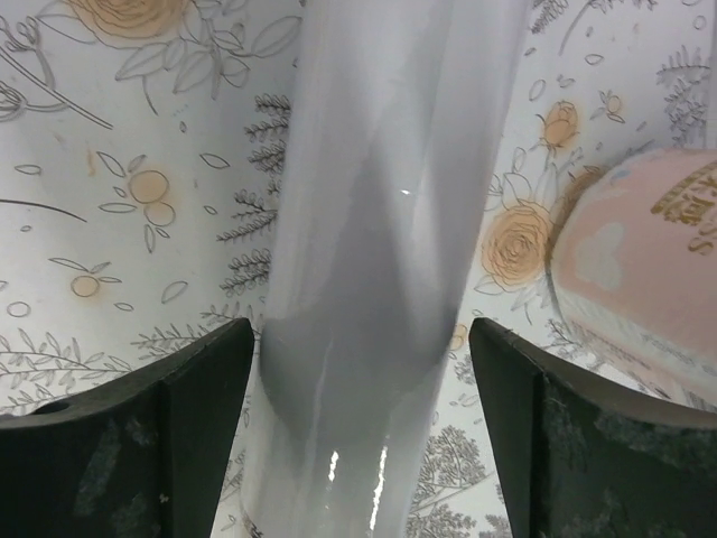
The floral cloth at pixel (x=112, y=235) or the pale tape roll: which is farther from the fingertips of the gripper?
the pale tape roll
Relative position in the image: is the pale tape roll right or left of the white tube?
right
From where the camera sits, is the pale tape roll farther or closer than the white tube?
farther
